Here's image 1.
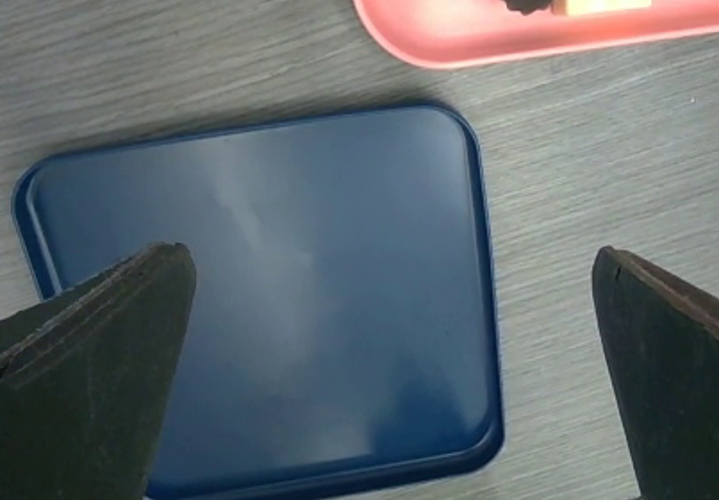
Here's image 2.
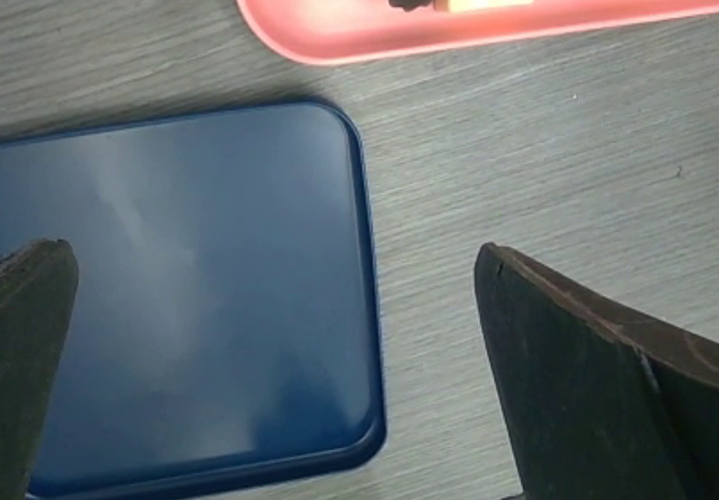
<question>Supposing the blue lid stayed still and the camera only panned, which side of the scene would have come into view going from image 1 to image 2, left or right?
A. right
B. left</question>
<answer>A</answer>
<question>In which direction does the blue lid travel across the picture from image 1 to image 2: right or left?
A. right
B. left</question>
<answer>B</answer>
